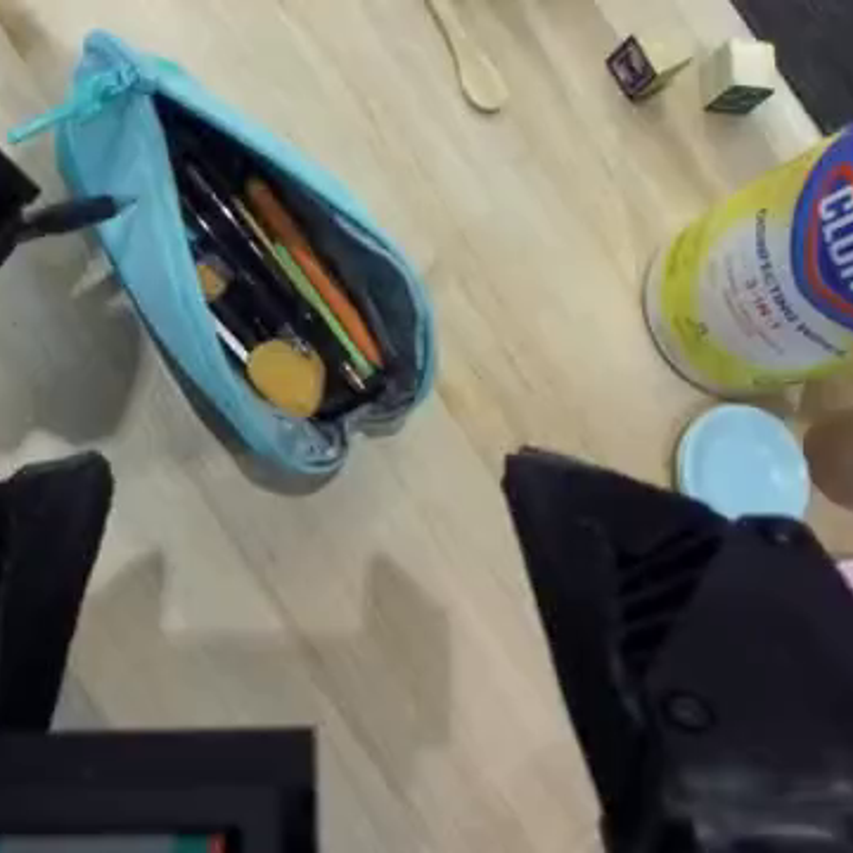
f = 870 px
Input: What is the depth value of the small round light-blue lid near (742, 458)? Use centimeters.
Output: 48.3 cm
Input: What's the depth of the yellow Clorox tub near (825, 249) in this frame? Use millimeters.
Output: 370 mm
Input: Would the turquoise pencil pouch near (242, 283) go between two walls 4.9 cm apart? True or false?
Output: False
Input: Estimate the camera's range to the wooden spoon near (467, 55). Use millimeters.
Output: 504 mm
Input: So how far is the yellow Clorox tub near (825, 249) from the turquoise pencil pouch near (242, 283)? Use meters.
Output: 0.258 m
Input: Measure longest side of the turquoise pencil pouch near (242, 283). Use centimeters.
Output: 21.5 cm
